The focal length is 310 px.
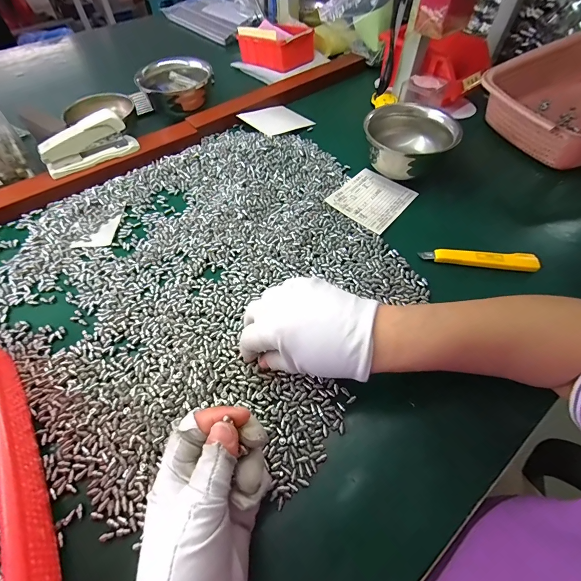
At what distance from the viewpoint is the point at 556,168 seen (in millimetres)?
462

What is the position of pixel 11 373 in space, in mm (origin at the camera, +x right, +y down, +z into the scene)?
(-264, 79, 292)

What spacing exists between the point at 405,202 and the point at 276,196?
0.179 metres

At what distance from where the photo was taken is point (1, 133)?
0.433m

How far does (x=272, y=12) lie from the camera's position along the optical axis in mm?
661

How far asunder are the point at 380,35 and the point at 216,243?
21.55 inches

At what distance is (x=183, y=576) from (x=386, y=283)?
294 mm

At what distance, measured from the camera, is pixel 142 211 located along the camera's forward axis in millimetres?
427

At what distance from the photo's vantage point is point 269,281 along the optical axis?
1.170 ft

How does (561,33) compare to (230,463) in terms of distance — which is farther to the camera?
(561,33)

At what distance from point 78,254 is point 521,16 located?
88.5 centimetres

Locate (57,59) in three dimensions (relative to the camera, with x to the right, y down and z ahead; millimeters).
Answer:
(-534, -530, 711)

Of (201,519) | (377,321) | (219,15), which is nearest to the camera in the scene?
(201,519)

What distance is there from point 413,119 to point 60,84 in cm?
71.6

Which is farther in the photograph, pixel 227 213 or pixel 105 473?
pixel 227 213

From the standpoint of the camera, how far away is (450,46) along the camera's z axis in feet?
1.837

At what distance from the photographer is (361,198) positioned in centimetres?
43.3

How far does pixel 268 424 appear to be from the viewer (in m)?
0.269

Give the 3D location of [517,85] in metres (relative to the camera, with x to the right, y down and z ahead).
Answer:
(0.403, -0.364, 0.550)

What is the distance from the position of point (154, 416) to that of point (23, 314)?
0.209 m

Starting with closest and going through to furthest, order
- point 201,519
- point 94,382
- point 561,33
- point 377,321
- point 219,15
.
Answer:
1. point 201,519
2. point 377,321
3. point 94,382
4. point 561,33
5. point 219,15

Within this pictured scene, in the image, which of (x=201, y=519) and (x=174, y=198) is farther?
(x=174, y=198)

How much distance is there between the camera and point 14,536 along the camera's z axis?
6.88 inches
